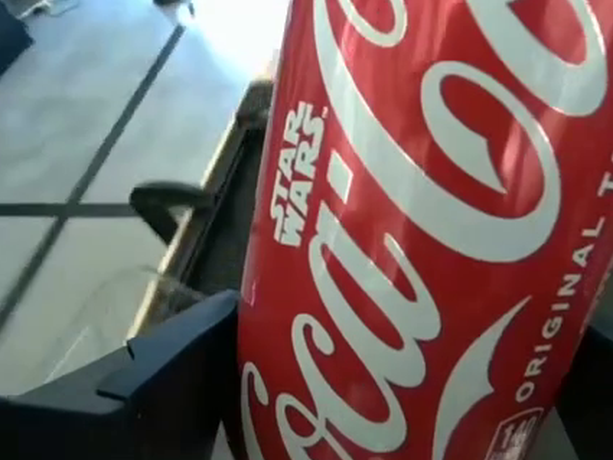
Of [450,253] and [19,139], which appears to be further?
[19,139]

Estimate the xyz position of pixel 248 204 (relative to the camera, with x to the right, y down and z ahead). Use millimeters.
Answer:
(-60, -28, 510)

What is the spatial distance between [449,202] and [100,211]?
2.124 m

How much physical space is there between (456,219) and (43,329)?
1.886 m

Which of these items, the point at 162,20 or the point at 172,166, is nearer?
the point at 172,166

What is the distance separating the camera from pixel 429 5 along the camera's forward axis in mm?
60

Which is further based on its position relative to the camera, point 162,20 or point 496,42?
point 162,20

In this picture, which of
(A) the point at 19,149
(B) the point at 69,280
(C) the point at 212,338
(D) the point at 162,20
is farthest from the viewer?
(D) the point at 162,20

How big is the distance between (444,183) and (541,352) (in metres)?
0.031

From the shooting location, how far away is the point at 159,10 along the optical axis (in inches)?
123.83

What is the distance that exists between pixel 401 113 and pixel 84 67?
10.813ft

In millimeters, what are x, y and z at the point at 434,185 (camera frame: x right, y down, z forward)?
(18, -6, 64)

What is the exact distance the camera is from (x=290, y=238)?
0.251ft

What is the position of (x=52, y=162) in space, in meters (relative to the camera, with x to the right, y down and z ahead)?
(-1.217, -0.327, 2.352)

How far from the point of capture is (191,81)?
2458 mm

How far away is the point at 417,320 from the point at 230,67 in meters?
2.547

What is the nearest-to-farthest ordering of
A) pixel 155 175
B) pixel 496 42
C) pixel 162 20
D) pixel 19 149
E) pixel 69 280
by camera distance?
pixel 496 42
pixel 69 280
pixel 155 175
pixel 19 149
pixel 162 20

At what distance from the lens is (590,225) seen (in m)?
0.064

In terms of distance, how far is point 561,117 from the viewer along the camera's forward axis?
59 mm

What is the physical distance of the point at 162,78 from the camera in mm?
2566

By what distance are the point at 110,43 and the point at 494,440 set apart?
3.414 meters

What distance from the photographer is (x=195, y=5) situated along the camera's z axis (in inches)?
119.81

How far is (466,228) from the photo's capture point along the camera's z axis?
6.4 centimetres
